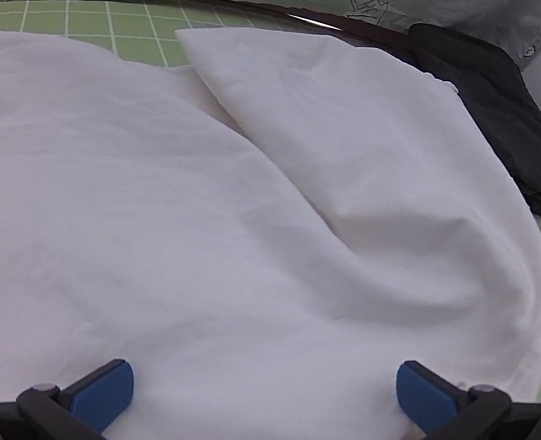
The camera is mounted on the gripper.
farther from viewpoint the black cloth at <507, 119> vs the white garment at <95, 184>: the black cloth
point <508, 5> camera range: 19.2in
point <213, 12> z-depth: 15.1in
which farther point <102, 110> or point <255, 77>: point <255, 77>
